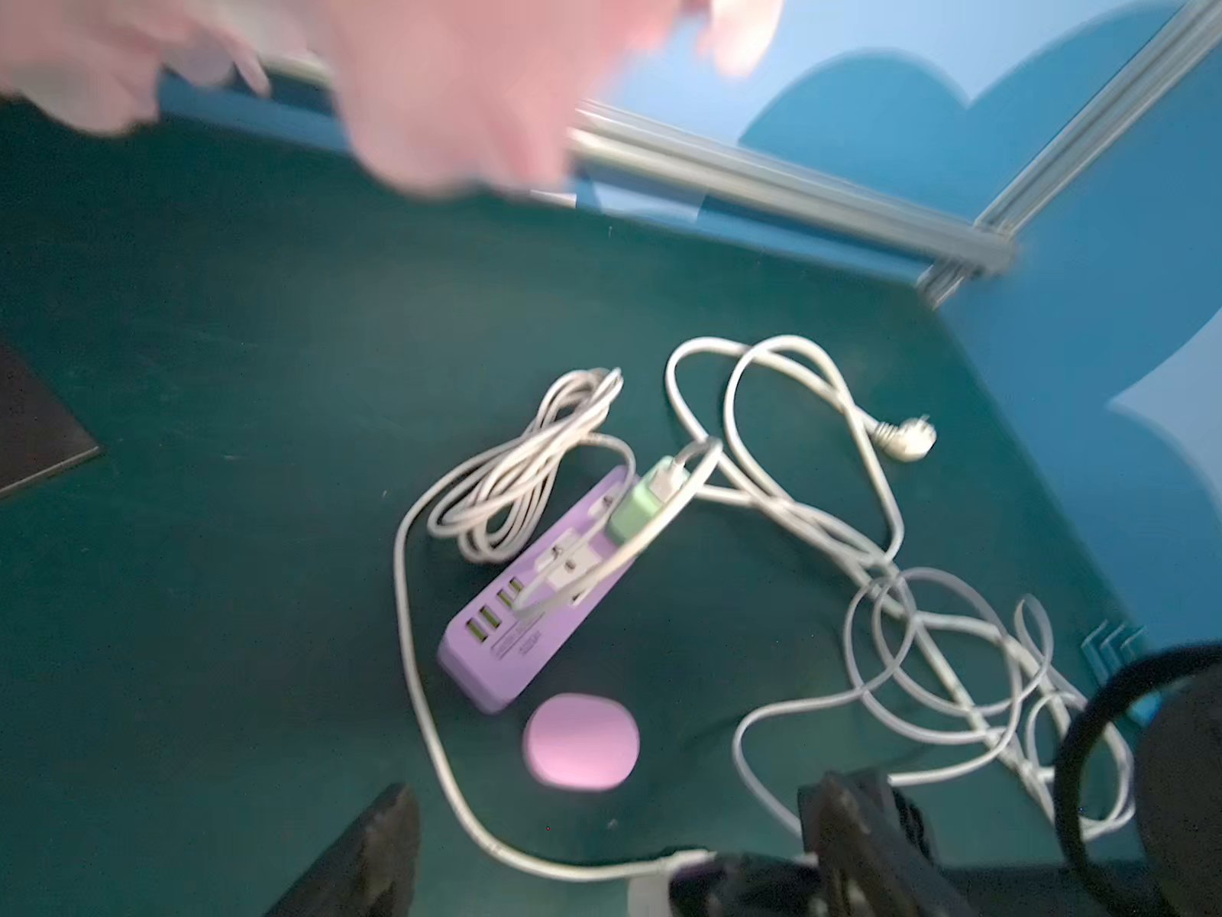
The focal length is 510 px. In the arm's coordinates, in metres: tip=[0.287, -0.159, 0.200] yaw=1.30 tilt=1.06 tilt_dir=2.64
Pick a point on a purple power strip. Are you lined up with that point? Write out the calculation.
Purple power strip: at (494, 654)
Where the gripper would land, going straight down: (464, 818)
Offset right in the picture ≈ 0.001 m
Offset up in the picture ≈ 0.065 m
Picture right, in the arm's axes = (cos(yaw), sin(yaw)) = (cos(1.30), sin(1.30)) = (0.267, 0.964)
Picture up, in the arm's axes = (-sin(yaw), cos(yaw)) = (-0.964, 0.267)
Move = offset right × picture right + offset up × picture up = 0.001 × (0.267, 0.964) + 0.065 × (-0.964, 0.267) = (-0.062, 0.018) m
Goal = tip + move = (0.287, -0.159) + (-0.062, 0.018) = (0.225, -0.141) m
Length of the move = √((-0.062)² + 0.018²) = 0.065 m
Lined up (within 0.02 m)? 0.065 ≥ 0.02, so no
